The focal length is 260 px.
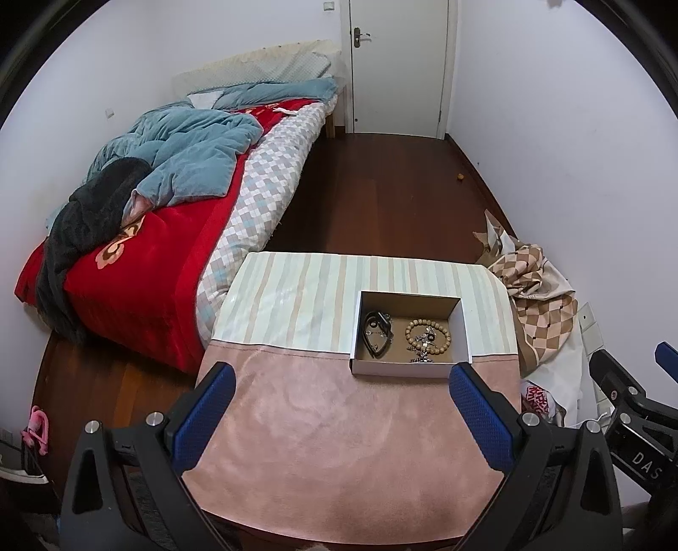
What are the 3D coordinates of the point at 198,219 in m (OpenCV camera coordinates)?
(-0.366, -0.176, 0.583)

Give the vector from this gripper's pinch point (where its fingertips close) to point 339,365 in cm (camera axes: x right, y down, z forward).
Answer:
(-0.2, 9.4, 28.7)

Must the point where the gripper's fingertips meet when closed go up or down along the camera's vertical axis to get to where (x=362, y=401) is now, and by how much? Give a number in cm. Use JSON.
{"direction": "down", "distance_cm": 14.3}

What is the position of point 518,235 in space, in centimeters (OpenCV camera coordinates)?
(92.4, -27.2, 111.1)

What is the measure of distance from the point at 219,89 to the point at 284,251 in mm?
1751

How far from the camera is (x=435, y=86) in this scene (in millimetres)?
1622

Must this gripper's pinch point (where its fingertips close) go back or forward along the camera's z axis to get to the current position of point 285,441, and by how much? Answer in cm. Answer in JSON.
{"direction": "forward", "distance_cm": 21.3}

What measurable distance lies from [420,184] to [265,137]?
1.031 meters

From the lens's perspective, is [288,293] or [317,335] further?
[288,293]

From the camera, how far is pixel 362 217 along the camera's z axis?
1.336m

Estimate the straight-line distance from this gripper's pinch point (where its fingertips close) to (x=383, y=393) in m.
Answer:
0.297

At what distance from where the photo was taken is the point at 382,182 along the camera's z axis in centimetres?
155.1

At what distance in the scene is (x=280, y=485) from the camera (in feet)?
0.977

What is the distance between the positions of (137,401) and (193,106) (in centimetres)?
193.7

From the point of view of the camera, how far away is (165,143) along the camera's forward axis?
75.4 cm

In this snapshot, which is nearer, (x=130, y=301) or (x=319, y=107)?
(x=130, y=301)

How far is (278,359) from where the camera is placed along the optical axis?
16.76 inches

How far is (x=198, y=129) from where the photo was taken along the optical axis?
2.614 feet

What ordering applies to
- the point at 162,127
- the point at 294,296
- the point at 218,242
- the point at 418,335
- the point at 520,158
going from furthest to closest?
the point at 520,158 → the point at 162,127 → the point at 218,242 → the point at 294,296 → the point at 418,335

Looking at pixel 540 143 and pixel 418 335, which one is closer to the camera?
pixel 418 335

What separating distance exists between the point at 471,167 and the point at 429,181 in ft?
1.322

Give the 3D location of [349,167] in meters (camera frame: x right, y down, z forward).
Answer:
(0.061, -0.837, 1.674)

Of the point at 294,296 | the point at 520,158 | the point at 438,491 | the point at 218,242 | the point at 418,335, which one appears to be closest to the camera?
the point at 438,491

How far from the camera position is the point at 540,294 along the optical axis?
2.322ft

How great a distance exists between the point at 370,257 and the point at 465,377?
0.472 meters

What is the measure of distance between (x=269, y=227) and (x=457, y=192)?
4.363 feet

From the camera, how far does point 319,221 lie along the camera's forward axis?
132.2 cm
